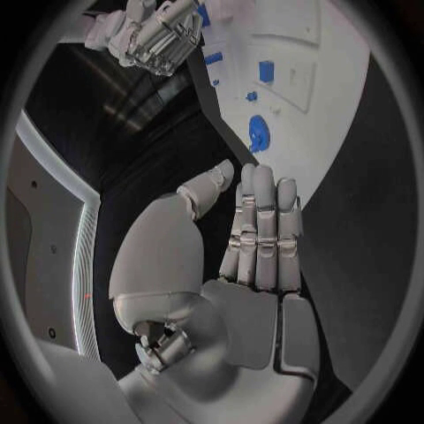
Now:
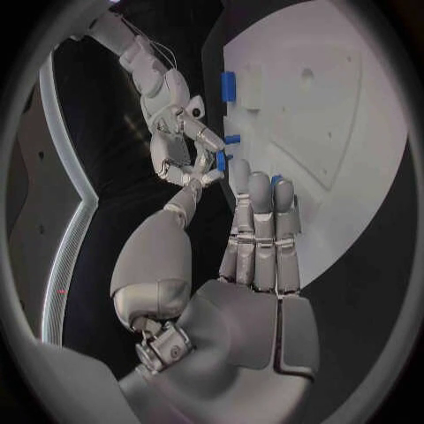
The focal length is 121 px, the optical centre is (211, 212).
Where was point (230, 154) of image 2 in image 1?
[216, 79]
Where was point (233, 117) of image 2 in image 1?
[211, 42]
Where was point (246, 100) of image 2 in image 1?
[217, 15]
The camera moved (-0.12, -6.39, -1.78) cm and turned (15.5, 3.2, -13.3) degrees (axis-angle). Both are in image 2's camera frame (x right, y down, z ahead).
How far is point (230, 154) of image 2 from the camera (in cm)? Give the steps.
Same point in image 1: (216, 79)
Lens distortion: too large to triangulate
Depth ≈ 34.6 cm
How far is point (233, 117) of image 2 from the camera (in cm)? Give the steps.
Same point in image 1: (211, 42)
Lens distortion: too large to triangulate
Depth ≈ 28.1 cm
